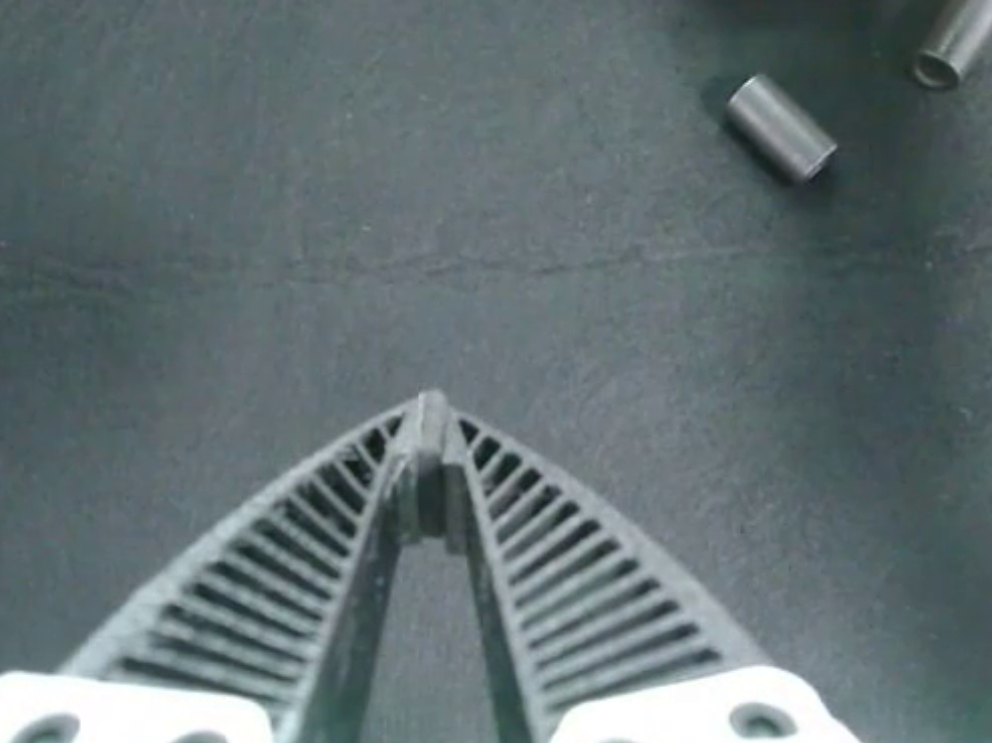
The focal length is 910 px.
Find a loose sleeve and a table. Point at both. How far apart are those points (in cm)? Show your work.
Loose sleeve: pixel (781, 129), depth: about 27.5 cm
Table: pixel (176, 135), depth: about 30.9 cm
Difference across the image: about 19.5 cm
Depth difference = 30.9 - 27.5 = 3.4 cm
Total distance = sqrt(difference across the image^2 + depth difference^2) = sqrt(19.5^2 + 3.4^2) = 19.8 cm
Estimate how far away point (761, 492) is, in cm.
26.7
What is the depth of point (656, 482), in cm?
27.0
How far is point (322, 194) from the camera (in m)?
0.299
